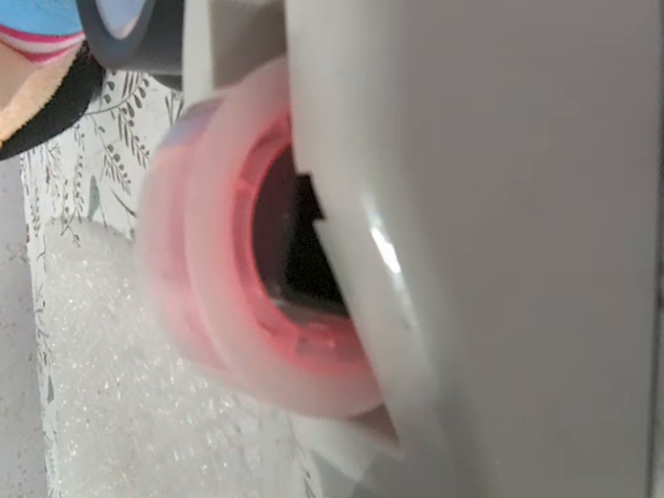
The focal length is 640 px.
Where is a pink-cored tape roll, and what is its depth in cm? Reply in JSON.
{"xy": [290, 355], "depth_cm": 8.6}
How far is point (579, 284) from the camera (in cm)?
8.5
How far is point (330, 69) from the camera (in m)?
0.074
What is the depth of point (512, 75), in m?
0.078
